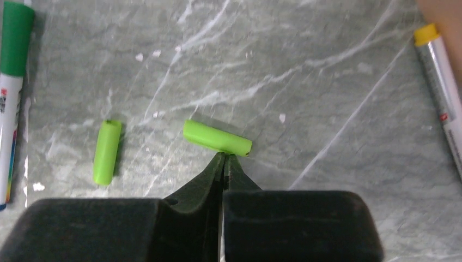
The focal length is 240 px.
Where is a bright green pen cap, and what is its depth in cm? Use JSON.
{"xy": [201, 135], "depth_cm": 14.3}
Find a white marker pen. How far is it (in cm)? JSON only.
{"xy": [430, 48], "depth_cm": 12.3}
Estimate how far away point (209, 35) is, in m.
0.136
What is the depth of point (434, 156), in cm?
14.6
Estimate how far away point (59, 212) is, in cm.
3.3
